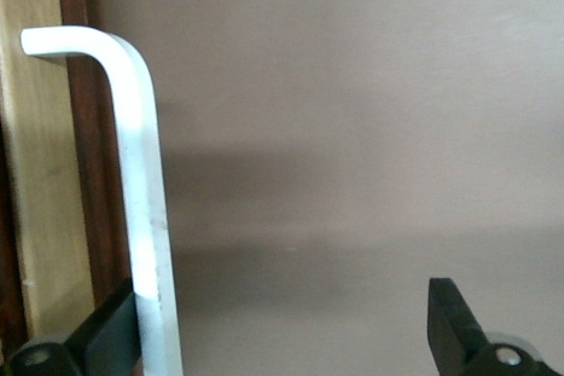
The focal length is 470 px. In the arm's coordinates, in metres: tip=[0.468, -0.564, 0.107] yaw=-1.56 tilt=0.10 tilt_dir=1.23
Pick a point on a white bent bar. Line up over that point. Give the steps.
White bent bar: at (147, 196)
Going straight down, the gripper lands at: (321, 221)
Offset right in the picture ≈ -0.034 m
Offset up in the picture ≈ 0.046 m
Picture right, in the arm's axes = (cos(yaw), sin(yaw)) = (cos(-1.56), sin(-1.56)) = (0.011, -1.000)
Picture up, in the arm's axes = (-sin(yaw), cos(yaw)) = (1.000, 0.011)
Move = offset right × picture right + offset up × picture up = -0.034 × (0.011, -1.000) + 0.046 × (1.000, 0.011) = (0.046, 0.035) m
Goal = tip + move = (0.468, -0.564) + (0.046, 0.035) = (0.514, -0.529) m
Length of the move = √(0.046² + 0.035²) = 0.058 m
Lined up to begin with (within 0.02 m)? 0.058 ≥ 0.02, so no
